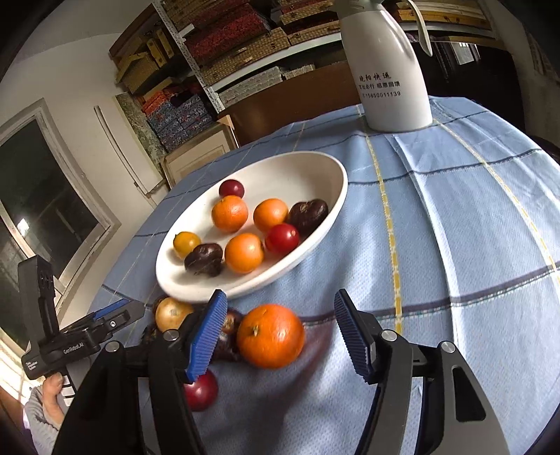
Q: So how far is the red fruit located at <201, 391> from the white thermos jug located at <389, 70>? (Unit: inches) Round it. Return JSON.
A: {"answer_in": 18}
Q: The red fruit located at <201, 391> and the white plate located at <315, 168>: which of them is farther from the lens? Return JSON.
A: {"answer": "white plate"}
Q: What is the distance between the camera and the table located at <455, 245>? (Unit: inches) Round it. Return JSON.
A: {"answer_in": 5}
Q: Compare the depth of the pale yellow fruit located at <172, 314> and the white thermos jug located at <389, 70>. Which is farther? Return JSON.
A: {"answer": "white thermos jug"}
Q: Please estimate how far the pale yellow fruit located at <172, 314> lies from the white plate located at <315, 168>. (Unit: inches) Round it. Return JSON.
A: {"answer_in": 9}
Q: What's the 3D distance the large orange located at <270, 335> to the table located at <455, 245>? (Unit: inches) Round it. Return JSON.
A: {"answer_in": 6}
